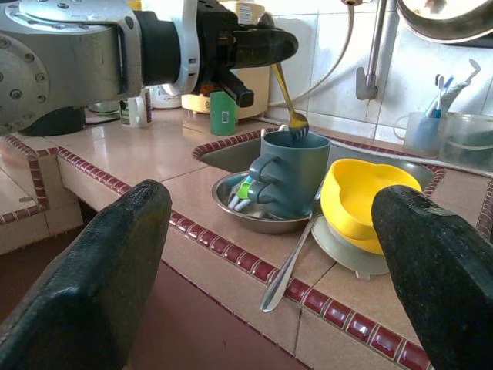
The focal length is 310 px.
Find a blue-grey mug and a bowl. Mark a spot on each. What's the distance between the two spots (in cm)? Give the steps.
Blue-grey mug: pixel (288, 173), depth ≈ 33.7 cm
Bowl: pixel (252, 217), depth ≈ 33.0 cm
Gap across the image ≈ 6.2 cm
Depth gap = 33.7 − 33.0 = 0.7 cm
Distance = √(gap across the image² + depth gap²) = √(6.2² + 0.7²) = 6.2 cm
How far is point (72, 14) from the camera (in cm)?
17.0
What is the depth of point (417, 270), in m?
0.07
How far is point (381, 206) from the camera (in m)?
0.10
